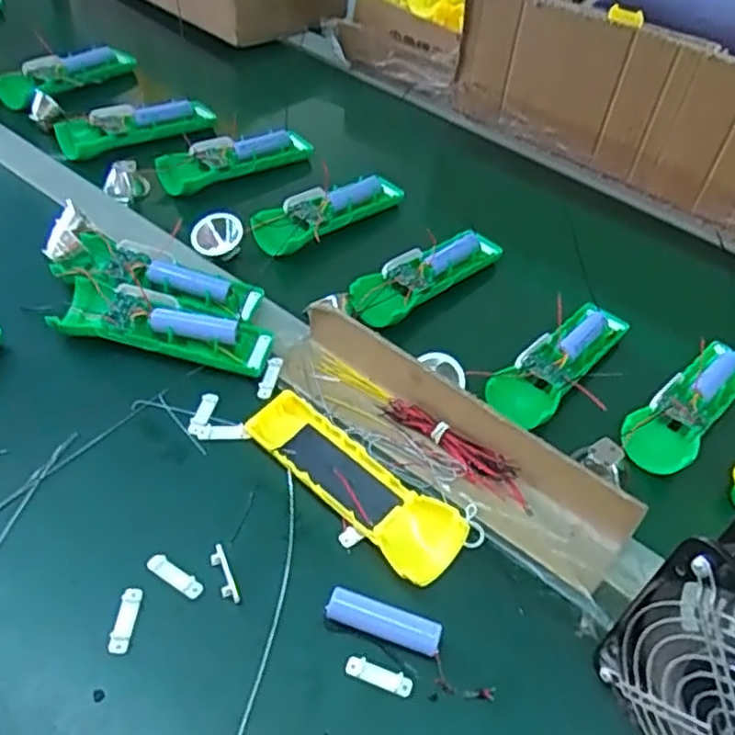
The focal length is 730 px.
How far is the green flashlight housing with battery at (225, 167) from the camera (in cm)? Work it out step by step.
Edges: (159, 182), (304, 138)
Actual size ≈ 15.6 cm
Size in pixels = sqrt((304 - 159)^2 + (182 - 138)^2) = 152 px
Depth = focal length * actual size / size in pixels = 730 * 15.6 / 152 = 74.9 cm
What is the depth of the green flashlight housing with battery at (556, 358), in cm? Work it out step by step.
Edges: (600, 308), (504, 416)
Actual size ≈ 11.7 cm
Size in pixels = sqrt((600 - 504)^2 + (416 - 308)^2) = 144 px
Depth = focal length * actual size / size in pixels = 730 * 11.7 / 144 = 59.3 cm
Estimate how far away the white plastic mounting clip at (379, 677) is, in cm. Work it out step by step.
Edges: (346, 662), (412, 689)
Actual size ≈ 4.0 cm
Size in pixels = sqrt((412 - 346)^2 + (689 - 662)^2) = 71 px
Depth = focal length * actual size / size in pixels = 730 * 4.0 / 71 = 41.1 cm
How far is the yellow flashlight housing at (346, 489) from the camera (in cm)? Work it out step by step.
Edges: (272, 399), (450, 565)
Actual size ≈ 15.9 cm
Size in pixels = sqrt((450 - 272)^2 + (565 - 399)^2) = 243 px
Depth = focal length * actual size / size in pixels = 730 * 15.9 / 243 = 47.8 cm
